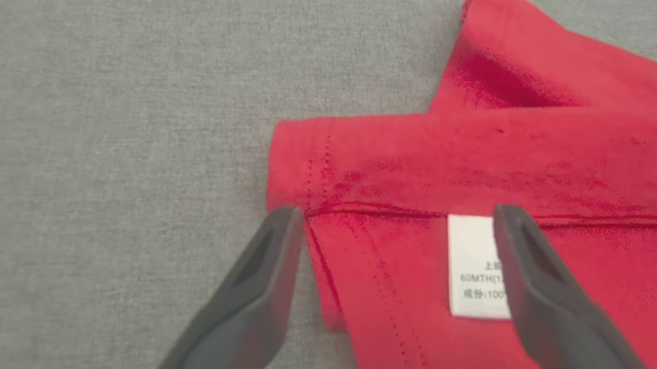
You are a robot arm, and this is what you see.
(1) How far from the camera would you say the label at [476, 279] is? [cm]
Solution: About 14cm
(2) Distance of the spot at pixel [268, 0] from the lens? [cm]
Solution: About 22cm
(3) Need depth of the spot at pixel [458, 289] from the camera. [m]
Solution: About 0.14m
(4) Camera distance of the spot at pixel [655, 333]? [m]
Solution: About 0.14m
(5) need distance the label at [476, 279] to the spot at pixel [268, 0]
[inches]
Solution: About 6in
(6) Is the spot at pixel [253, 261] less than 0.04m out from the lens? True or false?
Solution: False
